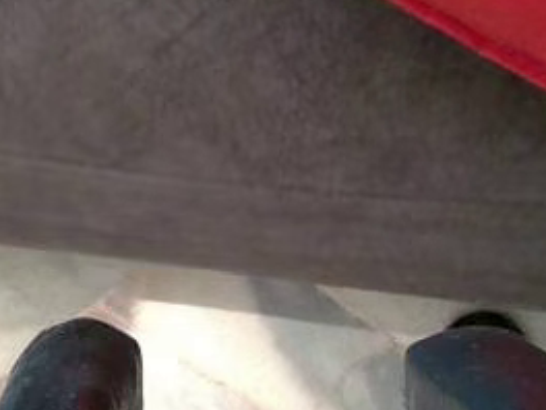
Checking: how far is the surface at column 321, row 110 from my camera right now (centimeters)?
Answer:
24.0cm.
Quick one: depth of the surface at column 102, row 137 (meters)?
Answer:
0.265m.
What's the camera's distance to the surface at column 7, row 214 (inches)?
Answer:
12.0in.
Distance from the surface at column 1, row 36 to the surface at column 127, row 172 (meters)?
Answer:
0.056m.
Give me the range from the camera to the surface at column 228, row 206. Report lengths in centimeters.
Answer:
27.3cm.
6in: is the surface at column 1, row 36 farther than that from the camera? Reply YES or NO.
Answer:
YES.
